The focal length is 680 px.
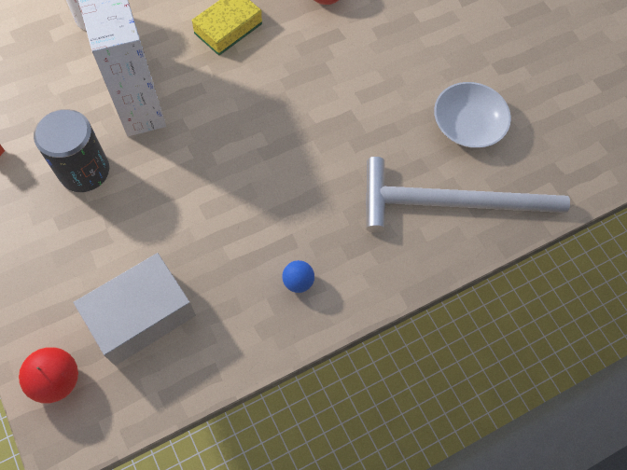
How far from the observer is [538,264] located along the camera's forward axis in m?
1.804

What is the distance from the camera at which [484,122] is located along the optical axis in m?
1.053

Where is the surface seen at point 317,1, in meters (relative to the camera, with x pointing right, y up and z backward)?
(0.007, 0.382, -1.114)

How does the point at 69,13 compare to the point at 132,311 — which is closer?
the point at 132,311

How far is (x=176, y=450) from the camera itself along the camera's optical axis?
1590mm

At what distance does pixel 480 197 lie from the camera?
0.977 m

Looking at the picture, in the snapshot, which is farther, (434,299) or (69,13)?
(69,13)

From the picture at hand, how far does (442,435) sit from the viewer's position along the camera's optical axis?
63.86 inches

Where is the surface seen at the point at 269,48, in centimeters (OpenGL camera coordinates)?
(-7.1, 30.0, -109.9)

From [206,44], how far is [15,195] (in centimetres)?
37.4

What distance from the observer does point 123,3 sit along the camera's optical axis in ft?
2.862

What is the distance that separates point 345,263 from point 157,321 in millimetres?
271

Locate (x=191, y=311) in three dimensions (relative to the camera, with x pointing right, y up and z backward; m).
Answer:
(-0.159, -0.100, -0.895)

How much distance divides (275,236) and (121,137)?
28.2 cm

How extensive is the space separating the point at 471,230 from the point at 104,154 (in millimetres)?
540

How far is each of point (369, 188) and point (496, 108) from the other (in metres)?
0.251

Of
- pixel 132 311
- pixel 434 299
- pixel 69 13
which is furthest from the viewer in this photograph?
pixel 69 13

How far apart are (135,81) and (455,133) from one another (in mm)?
477

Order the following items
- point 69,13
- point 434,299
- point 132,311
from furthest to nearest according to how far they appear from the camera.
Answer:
point 69,13, point 434,299, point 132,311

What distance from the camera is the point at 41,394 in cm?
82.4

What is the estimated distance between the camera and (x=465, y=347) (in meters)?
1.709

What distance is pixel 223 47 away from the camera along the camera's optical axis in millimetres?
1080
